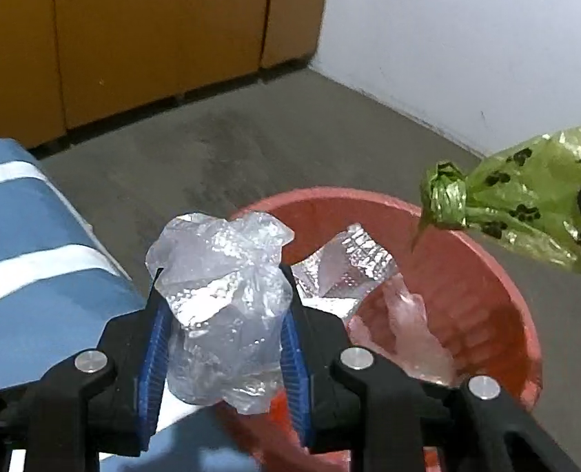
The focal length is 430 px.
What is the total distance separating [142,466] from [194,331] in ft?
0.49

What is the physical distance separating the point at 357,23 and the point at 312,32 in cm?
20.6

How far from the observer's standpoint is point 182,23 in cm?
116.0

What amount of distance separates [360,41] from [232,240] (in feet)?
5.63

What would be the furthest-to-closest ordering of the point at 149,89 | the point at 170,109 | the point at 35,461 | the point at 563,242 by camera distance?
the point at 170,109 > the point at 149,89 > the point at 563,242 > the point at 35,461

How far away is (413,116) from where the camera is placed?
161.8 centimetres

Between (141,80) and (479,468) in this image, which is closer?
(479,468)

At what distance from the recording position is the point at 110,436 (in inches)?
2.47

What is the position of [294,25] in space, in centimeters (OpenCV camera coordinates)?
(3.6, -83.4, 155.5)

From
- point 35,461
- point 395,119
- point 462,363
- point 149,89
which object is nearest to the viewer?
point 35,461

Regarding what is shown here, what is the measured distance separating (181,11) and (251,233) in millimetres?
1256

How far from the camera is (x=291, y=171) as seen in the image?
1.25 meters

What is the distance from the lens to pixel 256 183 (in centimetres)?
118.5

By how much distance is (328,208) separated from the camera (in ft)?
1.30

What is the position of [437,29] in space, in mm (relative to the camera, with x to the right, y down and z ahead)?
(571, -731, 1375)

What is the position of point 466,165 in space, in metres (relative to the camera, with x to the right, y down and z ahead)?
(0.655, -0.239, 1.459)

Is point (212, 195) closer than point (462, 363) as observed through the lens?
No

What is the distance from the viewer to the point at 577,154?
16.9 centimetres

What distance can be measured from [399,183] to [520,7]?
29.53 inches

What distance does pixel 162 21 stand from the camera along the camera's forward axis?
1.10 metres

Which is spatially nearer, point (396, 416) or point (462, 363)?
point (396, 416)

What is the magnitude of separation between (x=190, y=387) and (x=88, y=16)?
3.668ft

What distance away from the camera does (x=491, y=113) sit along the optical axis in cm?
140.5
